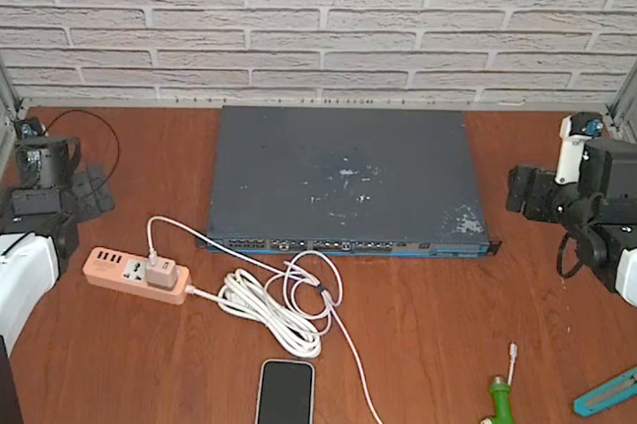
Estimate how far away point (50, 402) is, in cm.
87.9
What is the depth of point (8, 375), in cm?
47.1
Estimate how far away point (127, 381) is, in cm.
90.2
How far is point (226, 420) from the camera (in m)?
0.864
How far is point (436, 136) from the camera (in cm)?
113.2
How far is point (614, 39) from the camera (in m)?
1.149
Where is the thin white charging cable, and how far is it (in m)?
(329, 313), 0.951 m
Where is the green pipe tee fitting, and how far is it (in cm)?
(503, 421), 84.7 cm
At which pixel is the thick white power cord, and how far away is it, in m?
(241, 292), 0.933 m
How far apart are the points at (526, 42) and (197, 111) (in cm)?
62.0
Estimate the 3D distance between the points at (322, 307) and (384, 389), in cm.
14.7
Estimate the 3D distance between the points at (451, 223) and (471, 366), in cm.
22.0
